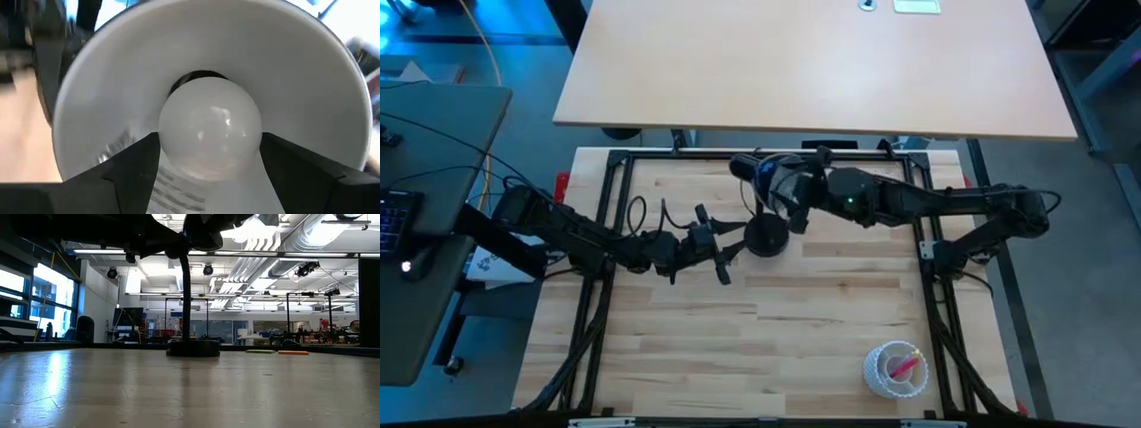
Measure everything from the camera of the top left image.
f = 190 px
**Question:** Ignore everything else; how wide is the lightbulb seen at 209,129, in centimeters?
**Answer:** 5.4

**Question:** The lightbulb seen at 209,129 — depth, in centimeters?
**Answer:** 9.4

